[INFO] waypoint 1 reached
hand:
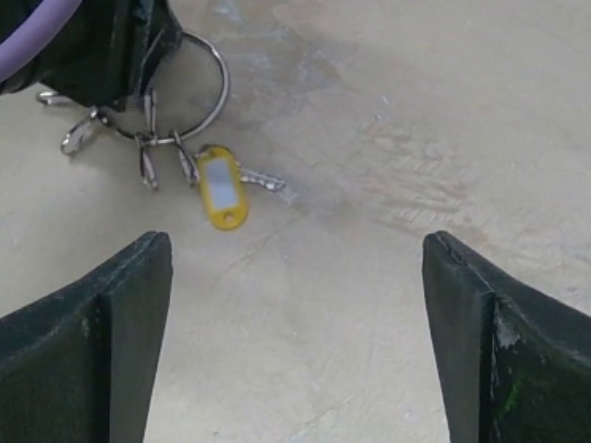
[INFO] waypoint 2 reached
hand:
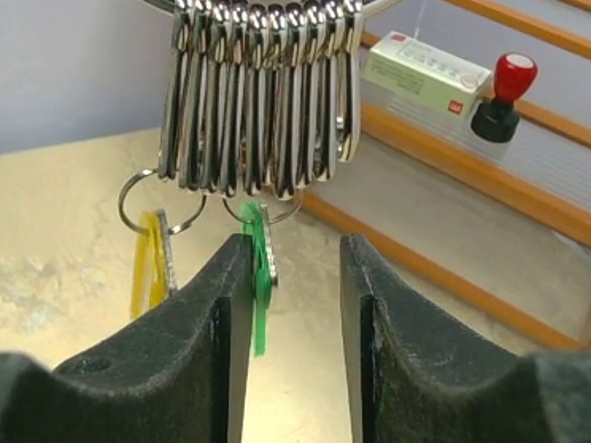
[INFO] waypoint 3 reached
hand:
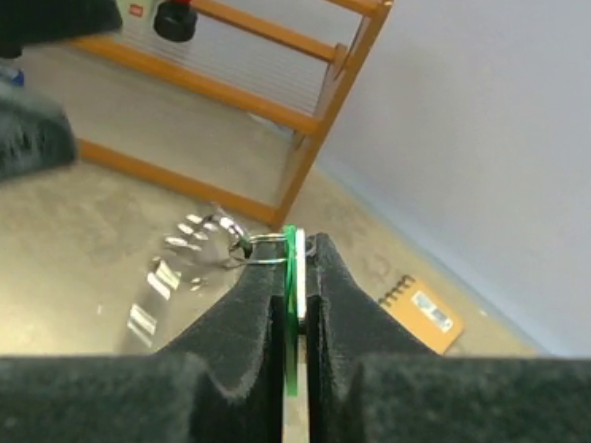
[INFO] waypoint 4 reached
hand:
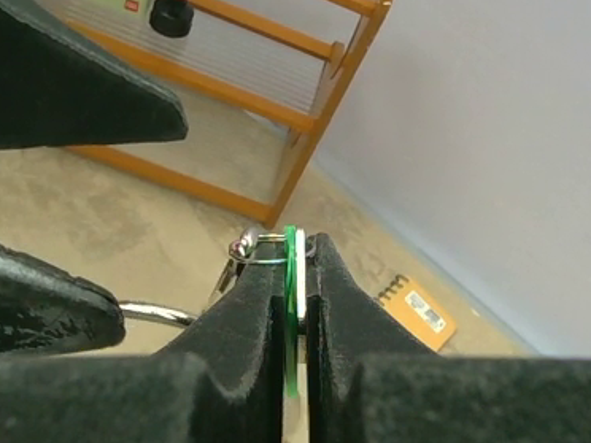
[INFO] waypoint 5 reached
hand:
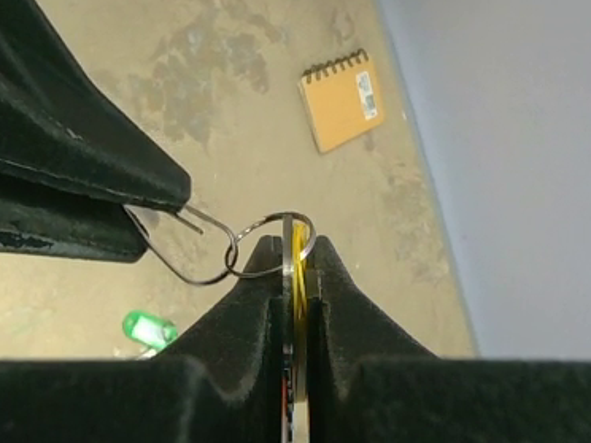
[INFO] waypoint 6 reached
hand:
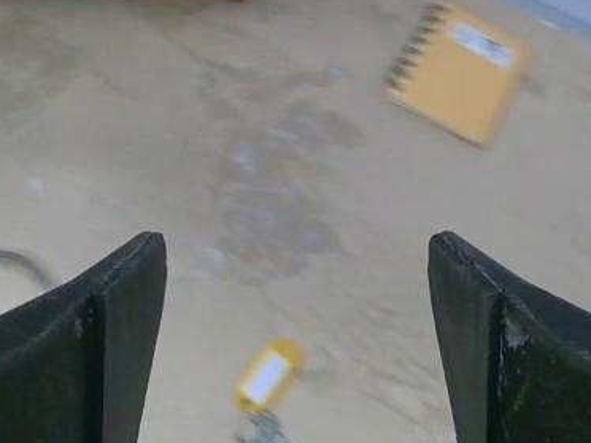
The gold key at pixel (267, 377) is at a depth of 0.382 m.
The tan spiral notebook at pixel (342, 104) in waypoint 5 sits 0.645 m from the camera.
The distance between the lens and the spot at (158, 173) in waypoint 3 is 0.666 m.
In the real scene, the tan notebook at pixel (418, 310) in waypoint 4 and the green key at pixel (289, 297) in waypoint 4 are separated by 0.595 m, point to point.
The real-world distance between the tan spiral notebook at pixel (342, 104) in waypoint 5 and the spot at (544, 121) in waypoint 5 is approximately 0.214 m.
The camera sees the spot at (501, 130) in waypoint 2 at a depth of 0.562 m.
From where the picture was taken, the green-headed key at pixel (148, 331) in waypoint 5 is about 0.525 m away.
